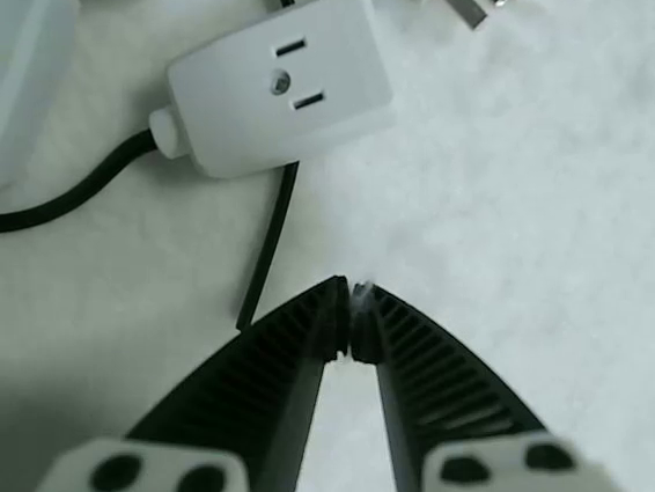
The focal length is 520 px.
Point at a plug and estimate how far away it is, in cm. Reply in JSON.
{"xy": [292, 86], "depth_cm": 10.8}
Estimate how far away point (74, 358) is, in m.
0.13
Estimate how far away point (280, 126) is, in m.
0.11
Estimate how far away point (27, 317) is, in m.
0.13
